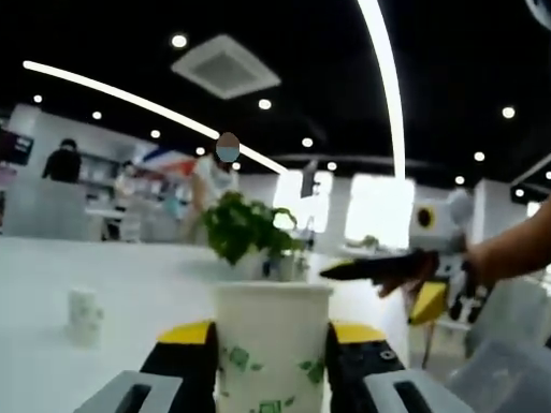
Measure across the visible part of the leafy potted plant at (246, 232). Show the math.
Real size ≈ 27.0 cm
Endpoints: (217, 254), (279, 208)
Size in pixels = √((279 - 217)² + (254 - 208)²) = 77 px
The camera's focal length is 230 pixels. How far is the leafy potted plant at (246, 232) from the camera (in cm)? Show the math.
Depth = focal length × real size / size in pixels = 230 × 27.0 / 77 = 80.6 cm
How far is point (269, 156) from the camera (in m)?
5.69
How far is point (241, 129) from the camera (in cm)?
462.2
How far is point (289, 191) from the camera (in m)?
6.28
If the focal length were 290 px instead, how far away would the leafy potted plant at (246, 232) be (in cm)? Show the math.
Depth = focal length × real size / size in pixels = 290 × 27.0 / 77 = 101.7 cm
